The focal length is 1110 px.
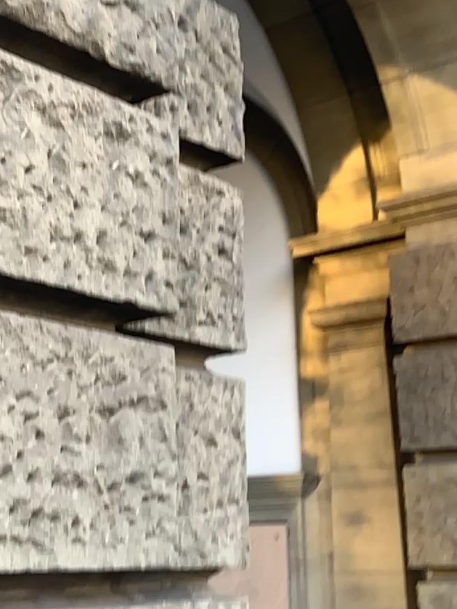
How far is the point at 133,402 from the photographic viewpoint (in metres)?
2.25

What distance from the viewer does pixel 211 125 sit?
9.20 ft

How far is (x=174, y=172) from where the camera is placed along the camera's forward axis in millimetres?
2509

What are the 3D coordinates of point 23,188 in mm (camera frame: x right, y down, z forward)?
(-383, -216, 2059)

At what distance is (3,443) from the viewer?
1953mm

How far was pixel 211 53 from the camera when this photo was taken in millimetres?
2874

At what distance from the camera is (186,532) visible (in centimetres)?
238

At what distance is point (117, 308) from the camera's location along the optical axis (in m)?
2.24

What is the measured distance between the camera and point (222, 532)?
2614mm

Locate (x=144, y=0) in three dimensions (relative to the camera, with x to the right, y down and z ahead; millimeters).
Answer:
(-190, -683, 2447)

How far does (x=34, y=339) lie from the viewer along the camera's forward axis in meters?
2.04

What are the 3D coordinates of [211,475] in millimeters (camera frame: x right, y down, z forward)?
(-39, 388, 2599)
